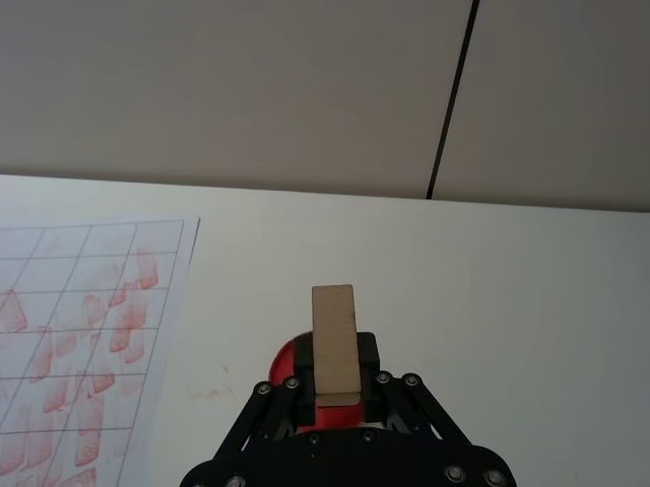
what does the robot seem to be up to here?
it seems to be using the block to stamp red marks onto a gridded sheet of paper.
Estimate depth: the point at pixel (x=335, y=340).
16.0 cm.
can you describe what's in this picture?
a black gripper holds a tan wooden-looking block above a white table, with a red round object under it and a gridded sheet of paper covered in reddish smudges off to the left.
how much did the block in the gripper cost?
i can't tell its price from a photo.
